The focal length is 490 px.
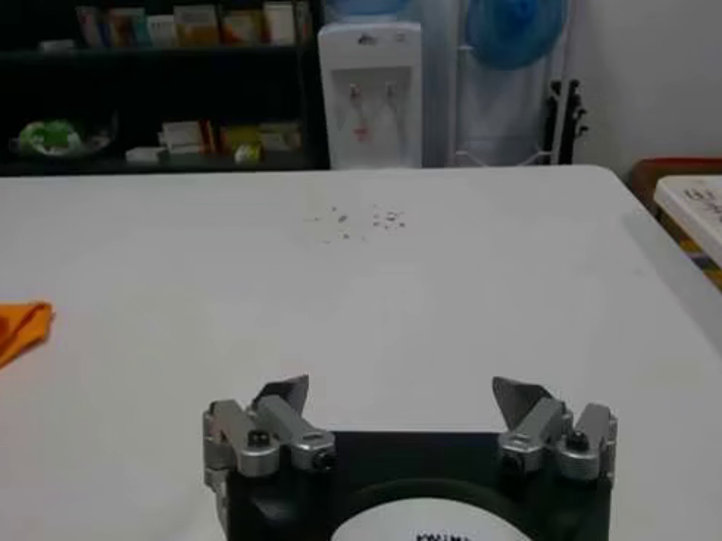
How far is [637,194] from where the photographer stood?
1793 millimetres

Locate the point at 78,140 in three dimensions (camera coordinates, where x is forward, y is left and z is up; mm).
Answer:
(1744, 992, 457)

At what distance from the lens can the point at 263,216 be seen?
1.881 ft

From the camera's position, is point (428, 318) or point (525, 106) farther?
point (525, 106)

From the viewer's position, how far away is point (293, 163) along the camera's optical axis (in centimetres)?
169.4

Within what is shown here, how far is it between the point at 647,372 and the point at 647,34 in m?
1.718

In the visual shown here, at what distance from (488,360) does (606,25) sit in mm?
1697

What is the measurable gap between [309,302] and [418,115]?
118.5 cm

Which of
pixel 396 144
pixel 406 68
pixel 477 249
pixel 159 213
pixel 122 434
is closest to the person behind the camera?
pixel 122 434

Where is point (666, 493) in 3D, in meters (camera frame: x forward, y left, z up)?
(0.250, -0.163, -0.118)

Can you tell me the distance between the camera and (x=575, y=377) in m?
0.325

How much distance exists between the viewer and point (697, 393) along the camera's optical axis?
11.95 inches

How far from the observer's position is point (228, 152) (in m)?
1.839

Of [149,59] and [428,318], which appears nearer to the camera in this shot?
[428,318]

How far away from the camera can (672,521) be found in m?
0.238

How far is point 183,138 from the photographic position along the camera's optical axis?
184.0cm

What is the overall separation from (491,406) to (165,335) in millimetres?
260

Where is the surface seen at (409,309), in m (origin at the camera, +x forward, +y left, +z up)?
(0.404, -0.040, -0.032)

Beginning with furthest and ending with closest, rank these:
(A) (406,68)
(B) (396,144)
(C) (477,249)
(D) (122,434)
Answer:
(B) (396,144) → (A) (406,68) → (C) (477,249) → (D) (122,434)

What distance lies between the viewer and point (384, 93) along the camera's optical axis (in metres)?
1.450

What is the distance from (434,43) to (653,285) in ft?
4.945

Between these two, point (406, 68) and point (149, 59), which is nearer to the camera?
point (406, 68)

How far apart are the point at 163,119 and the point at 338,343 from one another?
72.12 inches
